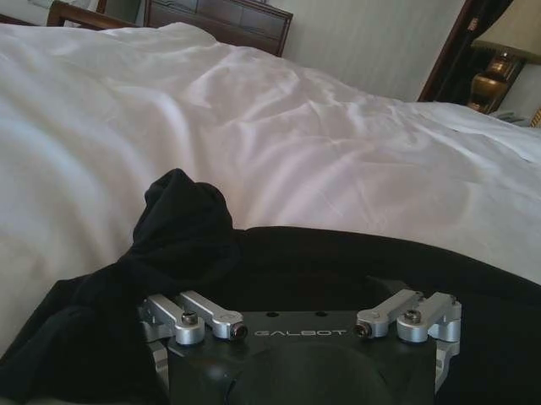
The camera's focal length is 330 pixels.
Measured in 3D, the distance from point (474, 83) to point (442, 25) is 1.3 m.
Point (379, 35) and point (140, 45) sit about 3.2 m from each other.
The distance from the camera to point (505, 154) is 0.8 m.
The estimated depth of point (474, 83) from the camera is 2.3 m.
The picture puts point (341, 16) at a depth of 3.1 m.
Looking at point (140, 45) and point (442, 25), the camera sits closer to point (140, 45).
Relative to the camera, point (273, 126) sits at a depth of 0.4 m.
